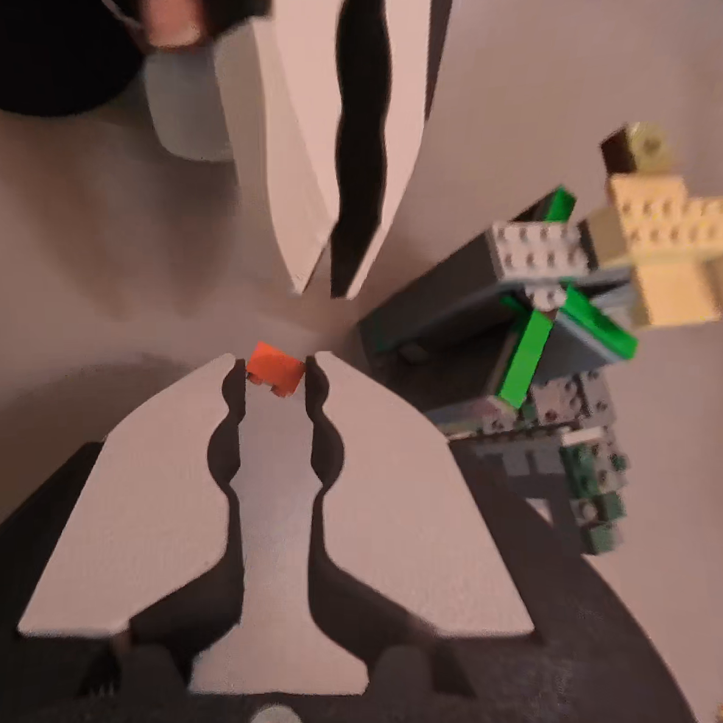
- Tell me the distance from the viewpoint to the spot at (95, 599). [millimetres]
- That's 59 millimetres.
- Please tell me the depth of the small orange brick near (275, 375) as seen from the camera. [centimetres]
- 14.0 centimetres or so.
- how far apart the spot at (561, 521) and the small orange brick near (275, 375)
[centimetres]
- Just about 9.8 centimetres.
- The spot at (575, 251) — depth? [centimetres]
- Close to 16.1 centimetres.
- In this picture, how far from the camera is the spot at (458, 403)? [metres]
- About 0.165 metres from the camera.
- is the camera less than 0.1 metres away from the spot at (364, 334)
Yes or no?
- No.
